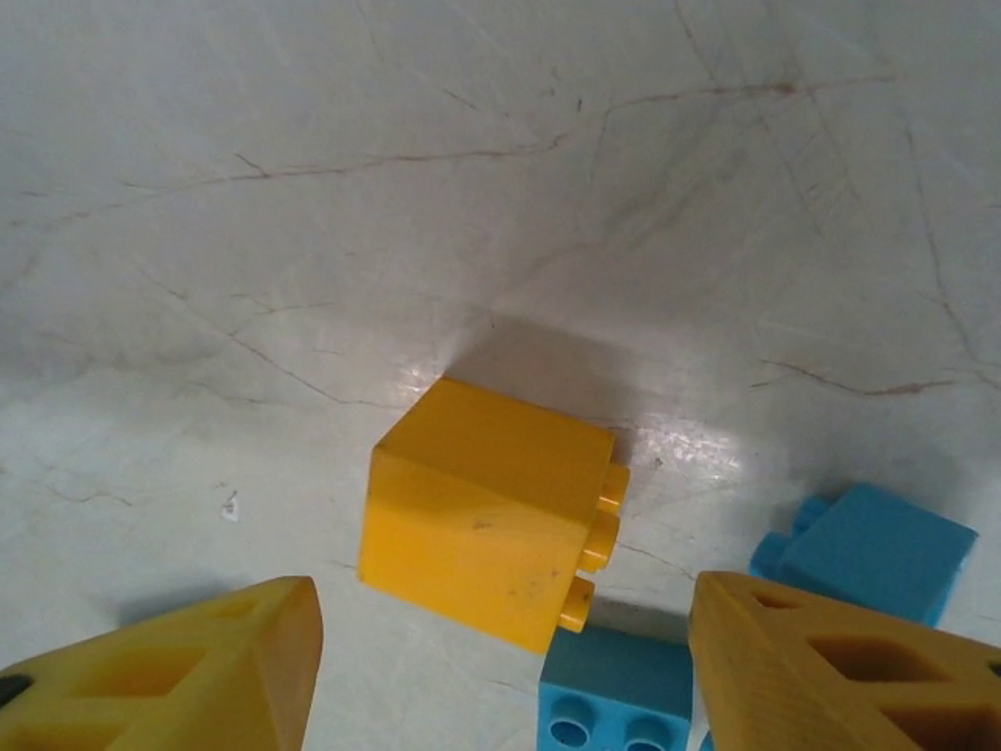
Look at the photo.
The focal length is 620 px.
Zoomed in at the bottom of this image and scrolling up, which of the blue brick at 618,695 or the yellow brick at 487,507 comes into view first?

the blue brick

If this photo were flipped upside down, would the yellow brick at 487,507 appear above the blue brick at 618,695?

no

